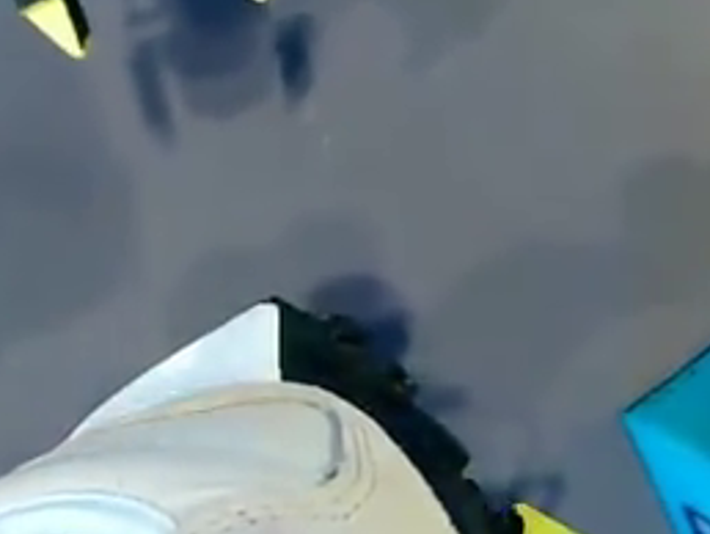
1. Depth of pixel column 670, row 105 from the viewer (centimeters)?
41.5 cm.
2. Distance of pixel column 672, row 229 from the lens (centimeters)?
41.5 cm.
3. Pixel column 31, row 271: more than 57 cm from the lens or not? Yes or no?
No.
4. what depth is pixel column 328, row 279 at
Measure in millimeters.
404 mm.
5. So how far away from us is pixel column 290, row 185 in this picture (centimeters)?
40.3 cm.
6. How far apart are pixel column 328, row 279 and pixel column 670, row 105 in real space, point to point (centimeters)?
30.9 cm.
